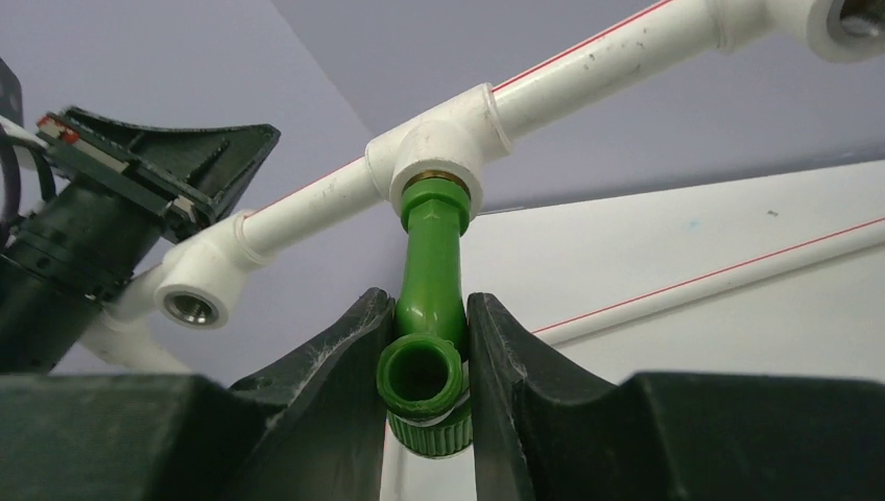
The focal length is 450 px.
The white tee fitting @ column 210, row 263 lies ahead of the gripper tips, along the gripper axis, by 6.3 centimetres.
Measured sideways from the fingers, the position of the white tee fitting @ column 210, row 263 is 11.8 centimetres left.
